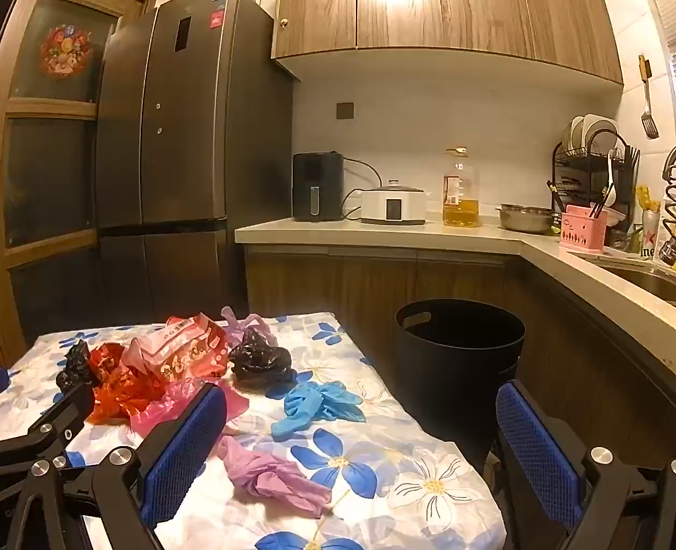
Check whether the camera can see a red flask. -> No.
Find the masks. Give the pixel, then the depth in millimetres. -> I can't spot any masks.
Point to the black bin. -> (x=461, y=358)
